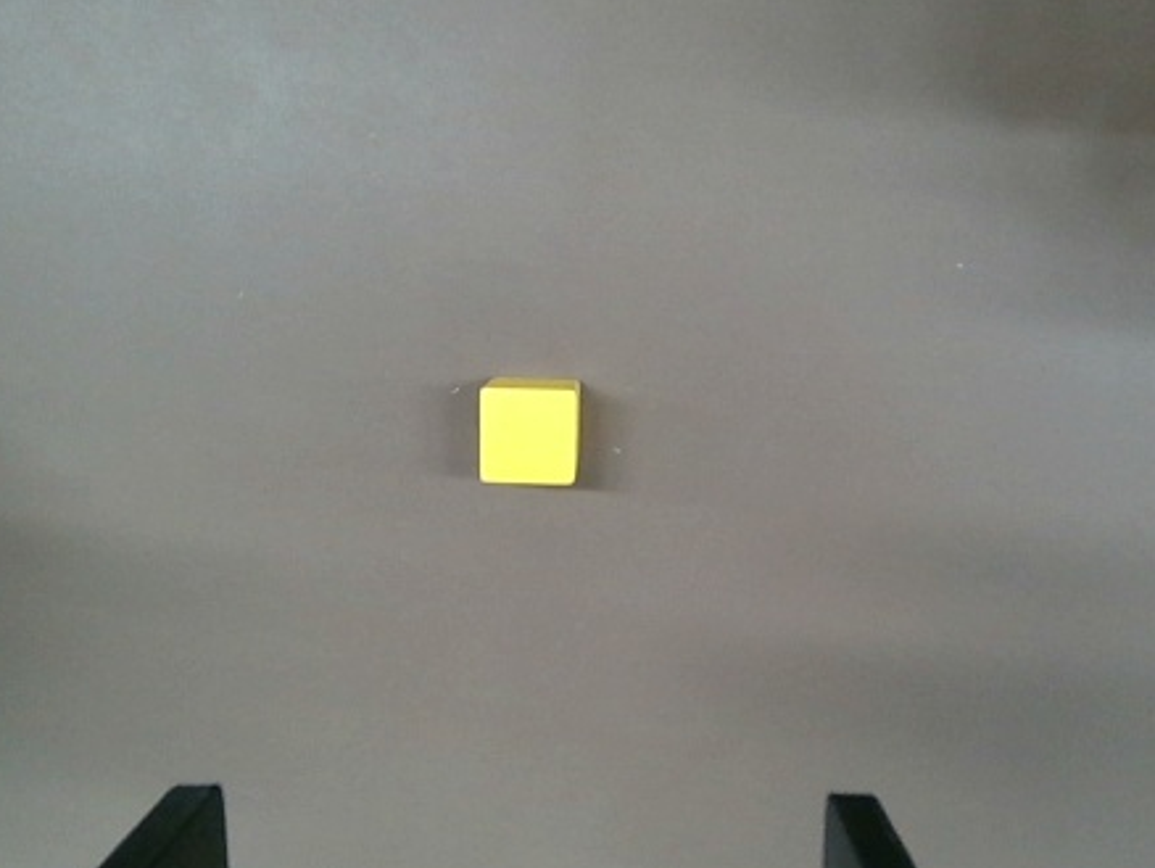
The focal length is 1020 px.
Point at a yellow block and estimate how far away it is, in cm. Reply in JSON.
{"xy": [528, 418], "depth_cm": 52.4}
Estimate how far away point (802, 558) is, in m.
0.581
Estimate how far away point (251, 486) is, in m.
0.584
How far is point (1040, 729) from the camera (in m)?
0.595
